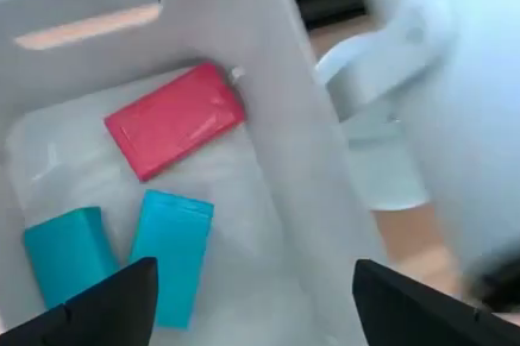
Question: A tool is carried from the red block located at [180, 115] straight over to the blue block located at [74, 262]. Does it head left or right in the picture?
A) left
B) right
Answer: A

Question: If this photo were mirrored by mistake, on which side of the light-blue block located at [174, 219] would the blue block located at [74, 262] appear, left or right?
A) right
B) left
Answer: A

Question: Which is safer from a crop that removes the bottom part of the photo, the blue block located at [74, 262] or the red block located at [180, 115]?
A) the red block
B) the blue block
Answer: A

